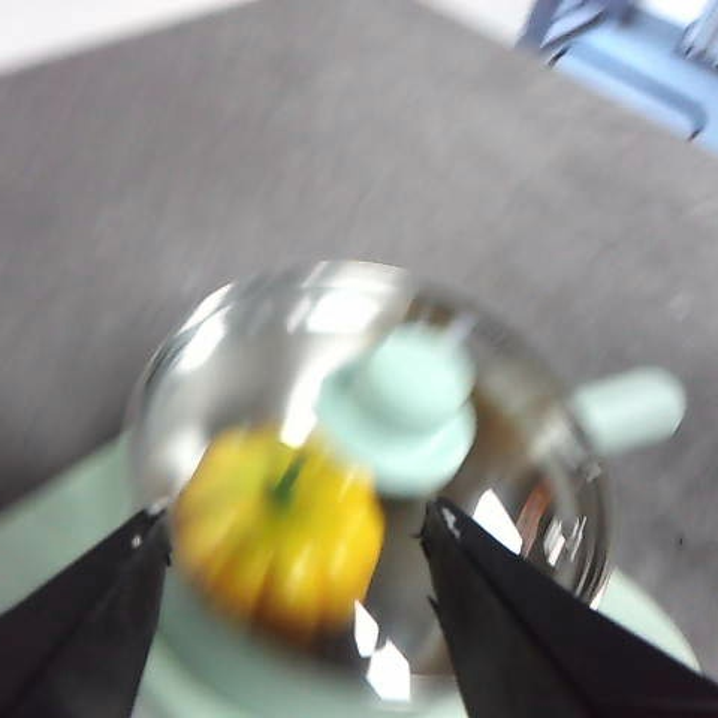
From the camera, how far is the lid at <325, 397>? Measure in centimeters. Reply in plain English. Roughly 20.8 centimetres.
